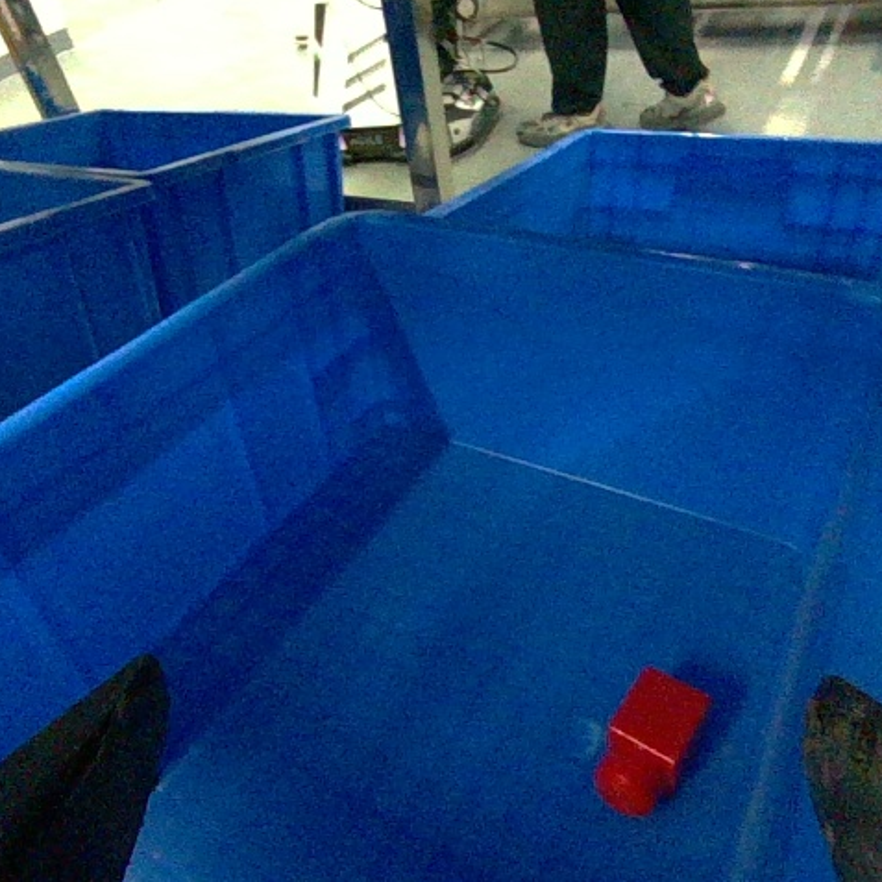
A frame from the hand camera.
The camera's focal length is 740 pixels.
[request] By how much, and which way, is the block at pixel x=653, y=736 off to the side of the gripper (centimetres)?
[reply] 9 right
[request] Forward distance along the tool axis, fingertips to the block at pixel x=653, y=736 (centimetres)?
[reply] 13
